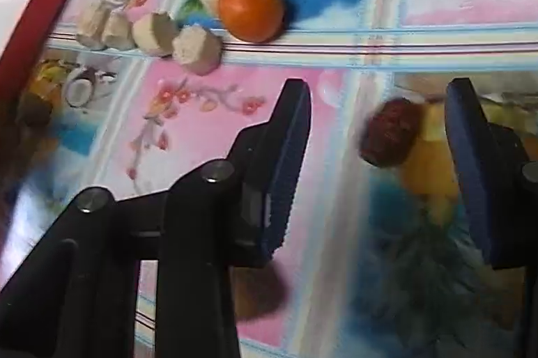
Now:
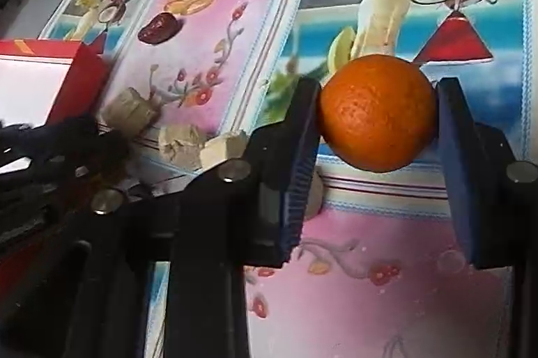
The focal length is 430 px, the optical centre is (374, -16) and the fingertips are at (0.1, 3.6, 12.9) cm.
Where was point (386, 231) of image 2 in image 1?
[258, 76]
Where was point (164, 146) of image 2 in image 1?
[107, 38]
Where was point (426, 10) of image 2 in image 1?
out of view
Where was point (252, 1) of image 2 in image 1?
out of view
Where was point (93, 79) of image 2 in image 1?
out of view
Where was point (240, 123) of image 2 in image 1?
[167, 14]
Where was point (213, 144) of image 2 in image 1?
[143, 31]
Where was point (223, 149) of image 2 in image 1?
[149, 33]
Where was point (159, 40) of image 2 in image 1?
out of view
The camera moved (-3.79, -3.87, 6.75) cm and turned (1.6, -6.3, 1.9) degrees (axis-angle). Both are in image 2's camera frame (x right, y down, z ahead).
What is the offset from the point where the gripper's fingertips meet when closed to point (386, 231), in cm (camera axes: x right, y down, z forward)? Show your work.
In image 1: (258, 76)
Lens distortion: too large to triangulate
Estimated depth ≈ 14.0 cm
Right of the camera ≈ 0.4 cm
Down from the camera ≈ 9.1 cm
From the fingertips = (right, down, depth) - fingertips = (0.4, 9.1, 14.0) - (0.1, 3.6, 12.9) = (0.3, 5.5, 1.1) cm
If I closed now, would that point be between the fingertips? no
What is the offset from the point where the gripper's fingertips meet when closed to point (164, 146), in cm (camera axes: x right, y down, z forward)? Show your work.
In image 1: (107, 38)
Lens distortion: too large to triangulate
Estimated depth ≈ 17.7 cm
Right of the camera ≈ -10.0 cm
Down from the camera ≈ 7.7 cm
From the fingertips = (right, down, depth) - fingertips = (-10.0, 7.7, 17.7) - (0.1, 3.6, 12.9) = (-10.1, 4.1, 4.8) cm
If I closed now, would that point be between the fingertips? no
